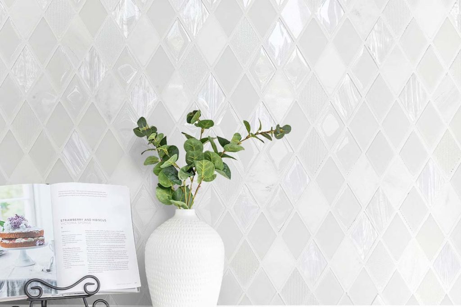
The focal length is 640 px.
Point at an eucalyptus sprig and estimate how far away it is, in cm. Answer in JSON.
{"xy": [194, 158], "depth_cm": 139.8}
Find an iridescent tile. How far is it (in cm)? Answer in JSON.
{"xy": [279, 42], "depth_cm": 156.8}
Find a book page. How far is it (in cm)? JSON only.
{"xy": [95, 235], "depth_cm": 141.2}
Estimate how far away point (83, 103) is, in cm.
156.6
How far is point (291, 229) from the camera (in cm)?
154.6
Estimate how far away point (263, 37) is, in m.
1.567
